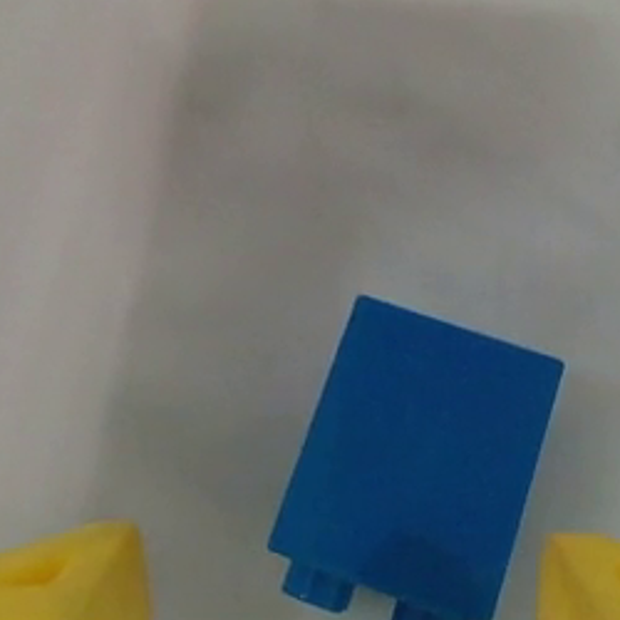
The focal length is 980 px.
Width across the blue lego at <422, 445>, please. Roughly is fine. I'd estimate 3 centimeters.
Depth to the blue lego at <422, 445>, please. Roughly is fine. Looks like 13 centimeters.
